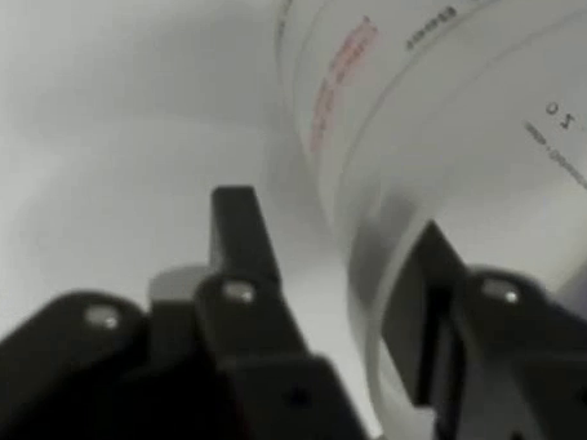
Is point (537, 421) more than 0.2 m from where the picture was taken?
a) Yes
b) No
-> b) No
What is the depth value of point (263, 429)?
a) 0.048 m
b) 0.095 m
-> b) 0.095 m
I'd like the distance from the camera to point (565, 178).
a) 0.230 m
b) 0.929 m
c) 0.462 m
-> a) 0.230 m
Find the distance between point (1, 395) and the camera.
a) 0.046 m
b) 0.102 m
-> b) 0.102 m
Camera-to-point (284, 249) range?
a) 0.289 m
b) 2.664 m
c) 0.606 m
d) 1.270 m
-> a) 0.289 m
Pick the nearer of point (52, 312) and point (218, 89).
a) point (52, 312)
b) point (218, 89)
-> a) point (52, 312)
